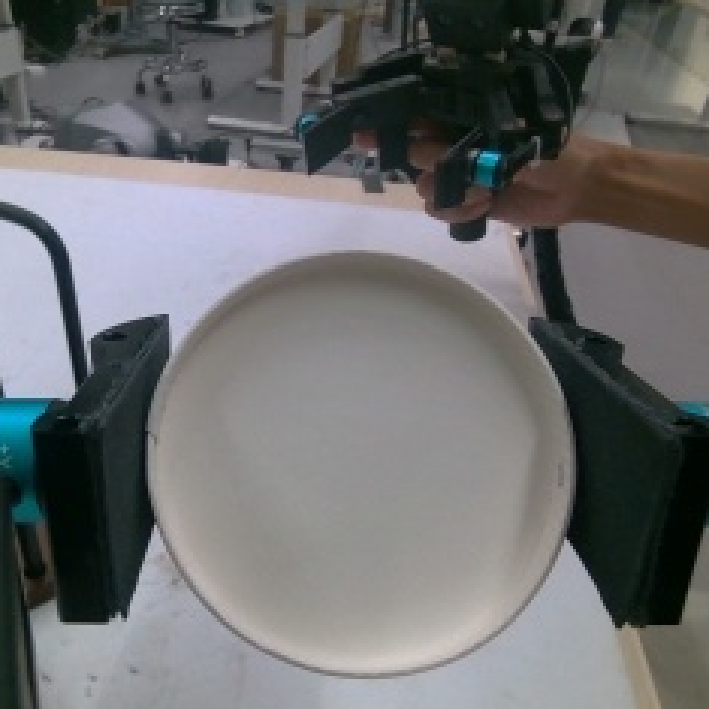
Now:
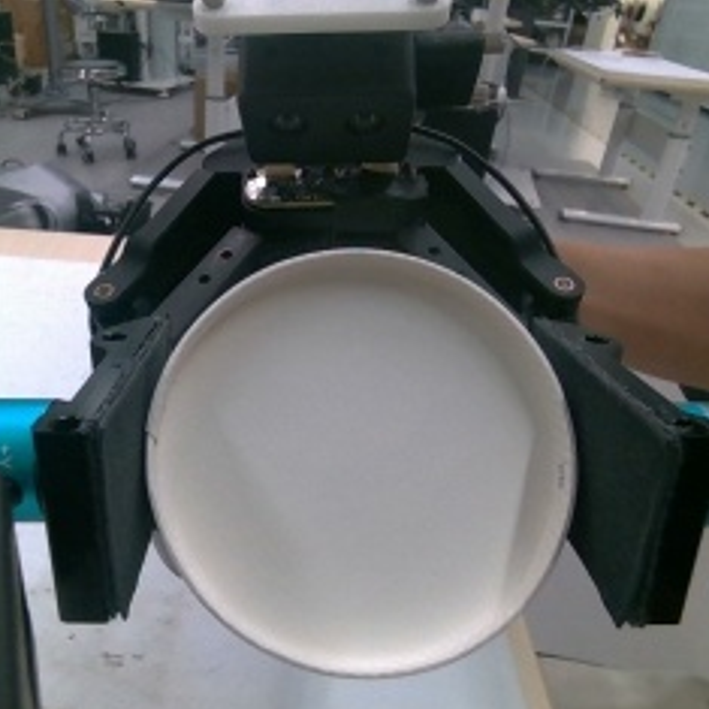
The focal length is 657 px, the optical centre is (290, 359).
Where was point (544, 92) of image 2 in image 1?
[644, 29]
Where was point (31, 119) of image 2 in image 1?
[110, 58]
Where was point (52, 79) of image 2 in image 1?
[131, 18]
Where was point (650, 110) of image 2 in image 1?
out of view
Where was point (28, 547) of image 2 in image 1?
hidden
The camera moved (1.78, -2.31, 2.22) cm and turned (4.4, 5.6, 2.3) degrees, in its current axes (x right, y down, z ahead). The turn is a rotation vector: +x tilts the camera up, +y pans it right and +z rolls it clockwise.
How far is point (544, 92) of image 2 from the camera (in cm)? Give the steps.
In image 1: (644, 29)
Lens distortion: small
Corrected for the turn = (644, 29) rotated by (-4.4, -5.6, -2.3) degrees = (543, 91)
Parallax in x = 543 - 544 = -1 px, too small to triangulate
Estimated depth ≈ 400.9 cm
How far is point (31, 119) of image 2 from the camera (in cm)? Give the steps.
In image 1: (110, 58)
Lens distortion: small
Corrected for the turn = (110, 58) rotated by (-4.4, -5.6, -2.3) degrees = (35, 117)
Parallax in x = 35 - 31 = 4 px, too small to triangulate
Estimated depth ≈ 356.8 cm
